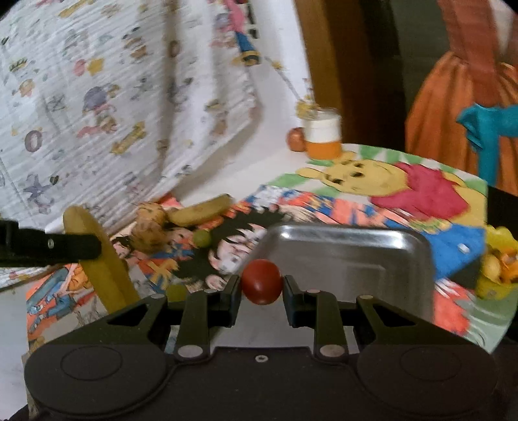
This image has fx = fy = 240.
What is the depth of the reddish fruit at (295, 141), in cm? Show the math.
Actual size: about 6.0 cm
Edge pixels: (295, 127), (295, 152)
Size in the image = 152 - 127 = 25 px
Depth = focal length * actual size / size in the image = 240 * 6.0 / 25 = 57.6 cm
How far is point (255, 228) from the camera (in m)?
0.343
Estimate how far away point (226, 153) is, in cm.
51.1
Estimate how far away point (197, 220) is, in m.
0.369
